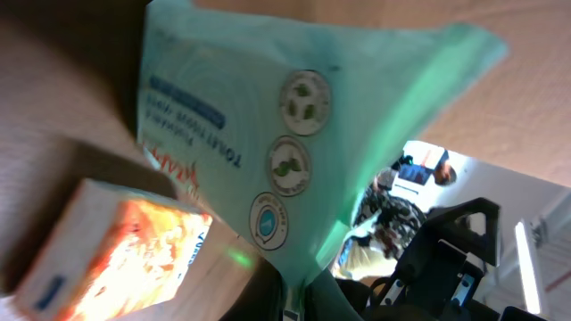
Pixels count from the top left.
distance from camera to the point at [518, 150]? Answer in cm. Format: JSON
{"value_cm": 66.8}
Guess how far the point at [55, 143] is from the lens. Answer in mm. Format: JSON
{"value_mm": 104}
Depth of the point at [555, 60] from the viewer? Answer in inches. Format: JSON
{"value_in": 21.2}
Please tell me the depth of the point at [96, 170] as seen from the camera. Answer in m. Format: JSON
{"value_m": 0.123}
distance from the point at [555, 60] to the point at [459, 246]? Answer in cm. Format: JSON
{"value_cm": 51.5}
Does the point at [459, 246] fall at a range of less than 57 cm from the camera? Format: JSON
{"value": true}
